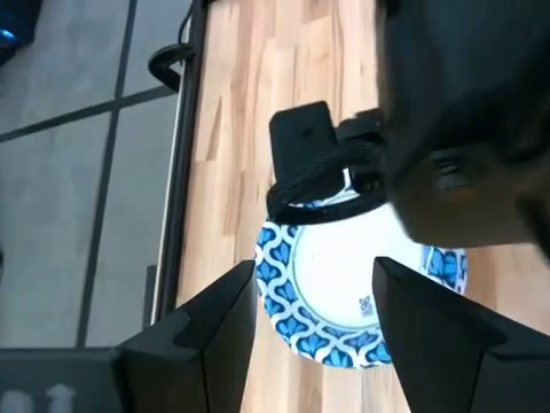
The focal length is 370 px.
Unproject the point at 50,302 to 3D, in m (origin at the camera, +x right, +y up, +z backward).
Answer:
(-1.220, -0.521, -2.009)

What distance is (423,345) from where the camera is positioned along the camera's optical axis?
75 mm

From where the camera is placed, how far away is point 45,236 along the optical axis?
2172 millimetres

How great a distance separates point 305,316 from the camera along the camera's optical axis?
1.196 ft

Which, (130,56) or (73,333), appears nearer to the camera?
(73,333)

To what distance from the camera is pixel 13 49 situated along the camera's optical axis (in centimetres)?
297.2

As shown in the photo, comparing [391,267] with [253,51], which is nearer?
[391,267]

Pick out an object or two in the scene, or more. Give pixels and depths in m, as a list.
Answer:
- top bowl (344,286): 0.373 m

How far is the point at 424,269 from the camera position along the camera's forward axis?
12.65 inches

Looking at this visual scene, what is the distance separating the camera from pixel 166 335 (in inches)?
2.45

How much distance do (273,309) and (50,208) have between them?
2.287 metres

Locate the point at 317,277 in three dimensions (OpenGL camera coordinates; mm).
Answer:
(44, -73, -382)

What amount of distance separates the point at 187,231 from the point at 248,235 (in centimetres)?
10.8

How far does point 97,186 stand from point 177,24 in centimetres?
98.1

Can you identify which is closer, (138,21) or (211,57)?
(211,57)

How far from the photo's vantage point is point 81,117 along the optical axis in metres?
2.273

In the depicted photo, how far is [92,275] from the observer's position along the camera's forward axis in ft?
6.209

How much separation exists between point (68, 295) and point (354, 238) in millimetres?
2013
